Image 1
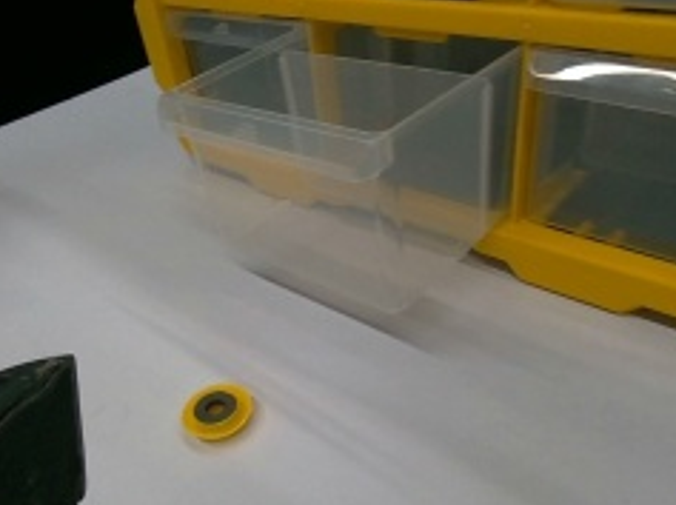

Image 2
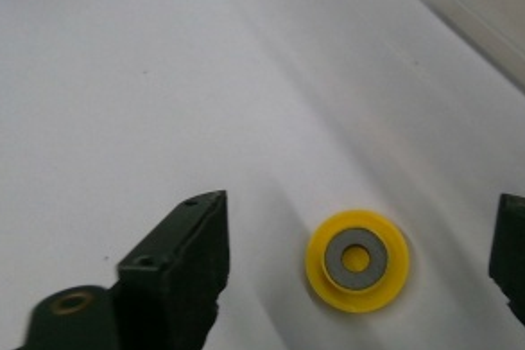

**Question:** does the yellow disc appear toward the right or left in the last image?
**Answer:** Right

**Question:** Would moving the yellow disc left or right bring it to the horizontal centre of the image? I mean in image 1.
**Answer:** Right

